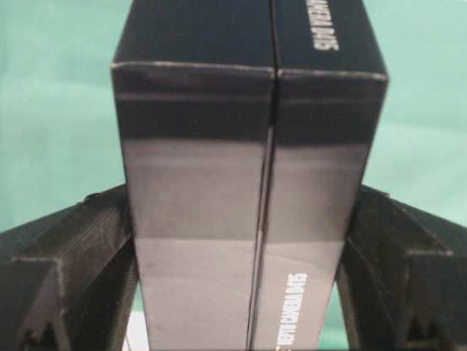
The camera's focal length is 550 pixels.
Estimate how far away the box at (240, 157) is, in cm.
11.3
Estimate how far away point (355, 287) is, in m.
0.13
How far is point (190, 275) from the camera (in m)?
0.14
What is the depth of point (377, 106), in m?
0.10
